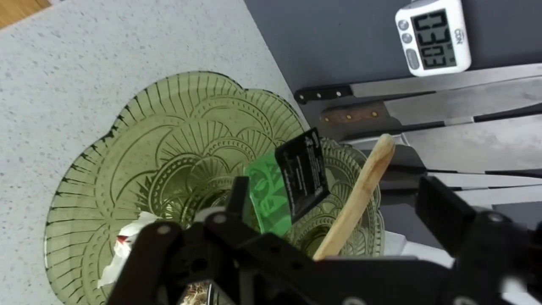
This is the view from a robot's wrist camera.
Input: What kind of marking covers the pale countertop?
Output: The pale countertop is covered in small dark speckles.
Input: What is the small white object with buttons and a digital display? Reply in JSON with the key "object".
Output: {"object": "digital timer"}
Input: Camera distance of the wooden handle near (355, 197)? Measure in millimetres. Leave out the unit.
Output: 266
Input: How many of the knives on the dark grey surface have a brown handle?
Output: Just one
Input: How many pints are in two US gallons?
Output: 16 pints
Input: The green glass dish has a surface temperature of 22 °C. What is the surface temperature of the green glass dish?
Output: 22 °C
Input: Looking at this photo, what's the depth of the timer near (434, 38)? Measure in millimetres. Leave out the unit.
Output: 317
